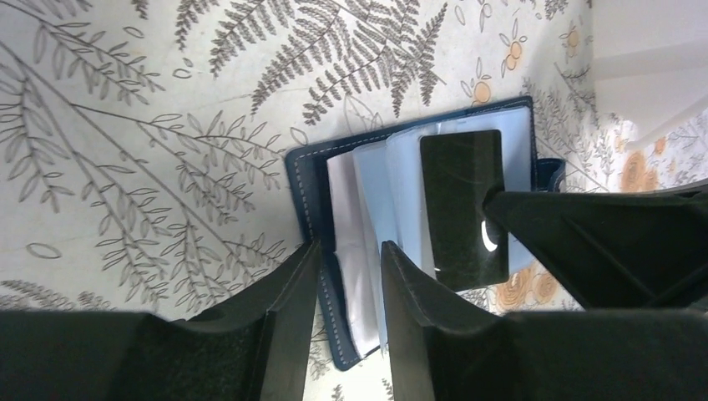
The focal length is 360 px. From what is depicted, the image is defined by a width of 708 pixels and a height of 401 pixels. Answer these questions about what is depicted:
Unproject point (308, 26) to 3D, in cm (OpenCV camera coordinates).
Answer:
(-1.8, -6.8, 13.7)

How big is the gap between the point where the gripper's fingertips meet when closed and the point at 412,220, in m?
0.043

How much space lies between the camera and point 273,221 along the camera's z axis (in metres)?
0.143

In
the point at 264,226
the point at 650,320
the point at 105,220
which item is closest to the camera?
the point at 650,320

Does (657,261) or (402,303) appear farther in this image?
(657,261)

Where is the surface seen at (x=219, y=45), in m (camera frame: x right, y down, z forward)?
(-0.047, -0.054, 0.122)

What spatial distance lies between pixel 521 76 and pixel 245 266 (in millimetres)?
185

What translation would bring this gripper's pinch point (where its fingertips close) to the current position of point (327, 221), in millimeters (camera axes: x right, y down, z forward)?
(-10, -11, 6)

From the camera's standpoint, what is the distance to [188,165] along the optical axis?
12.3 centimetres

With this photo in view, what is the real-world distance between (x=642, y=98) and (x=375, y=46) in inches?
7.38

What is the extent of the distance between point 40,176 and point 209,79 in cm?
5.7

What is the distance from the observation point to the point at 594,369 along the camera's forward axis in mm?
31

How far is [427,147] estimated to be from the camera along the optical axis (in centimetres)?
17.5

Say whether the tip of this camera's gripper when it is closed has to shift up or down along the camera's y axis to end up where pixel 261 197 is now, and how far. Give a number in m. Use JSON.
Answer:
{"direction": "up", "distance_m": 0.021}

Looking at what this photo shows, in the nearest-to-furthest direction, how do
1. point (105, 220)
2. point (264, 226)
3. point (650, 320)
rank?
point (650, 320), point (105, 220), point (264, 226)

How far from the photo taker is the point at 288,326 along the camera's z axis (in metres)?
0.088

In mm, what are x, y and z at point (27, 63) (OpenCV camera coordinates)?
(-90, -39, 98)

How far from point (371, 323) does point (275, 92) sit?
0.381 feet

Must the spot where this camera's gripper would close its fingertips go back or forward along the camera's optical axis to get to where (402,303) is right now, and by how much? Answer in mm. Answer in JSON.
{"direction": "back", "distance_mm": 57}

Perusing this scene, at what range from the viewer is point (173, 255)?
0.125m

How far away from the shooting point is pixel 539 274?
255 mm

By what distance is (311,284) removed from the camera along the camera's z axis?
0.130 meters

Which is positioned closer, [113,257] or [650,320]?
[650,320]

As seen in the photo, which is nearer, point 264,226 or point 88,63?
point 88,63

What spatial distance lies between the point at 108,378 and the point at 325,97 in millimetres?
130

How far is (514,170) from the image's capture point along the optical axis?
0.204 m

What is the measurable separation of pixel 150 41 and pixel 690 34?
265mm
